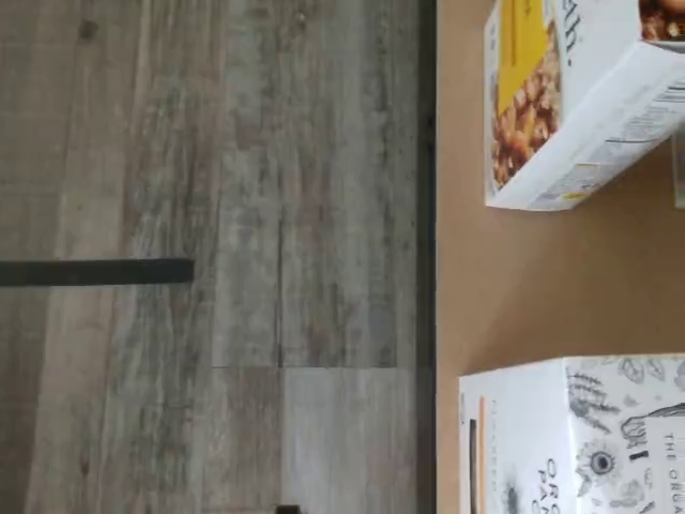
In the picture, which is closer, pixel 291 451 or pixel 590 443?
pixel 590 443

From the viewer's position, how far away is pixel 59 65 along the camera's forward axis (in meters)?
0.51

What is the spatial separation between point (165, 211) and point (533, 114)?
284 mm

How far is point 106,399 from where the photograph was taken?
45.9cm

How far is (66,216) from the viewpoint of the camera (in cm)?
48.5

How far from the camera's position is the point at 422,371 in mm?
475

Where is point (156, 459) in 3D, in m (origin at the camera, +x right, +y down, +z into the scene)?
(-0.136, 0.133, 0.452)

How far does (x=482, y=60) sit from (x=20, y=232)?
35.7 centimetres

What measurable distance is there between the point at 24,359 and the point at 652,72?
16.96 inches

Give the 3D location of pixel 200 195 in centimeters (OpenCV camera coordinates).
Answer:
(-11.5, -5.6, 49.3)

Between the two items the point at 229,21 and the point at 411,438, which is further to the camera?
the point at 229,21

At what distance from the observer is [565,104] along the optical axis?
0.30 metres

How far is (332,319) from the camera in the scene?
0.48 meters

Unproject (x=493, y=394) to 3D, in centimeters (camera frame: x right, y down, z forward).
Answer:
(7.0, 6.1, 31.6)

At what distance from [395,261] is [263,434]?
0.522 ft

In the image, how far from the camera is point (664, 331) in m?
0.42

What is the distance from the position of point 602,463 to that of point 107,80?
1.490 feet

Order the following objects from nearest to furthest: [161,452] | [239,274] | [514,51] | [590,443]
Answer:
[590,443] < [514,51] < [161,452] < [239,274]

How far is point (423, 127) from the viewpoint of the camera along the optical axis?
51.5cm

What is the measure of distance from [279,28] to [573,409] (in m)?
0.41

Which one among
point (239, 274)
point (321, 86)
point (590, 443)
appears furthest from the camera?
point (321, 86)

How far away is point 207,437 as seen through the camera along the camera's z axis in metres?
0.46
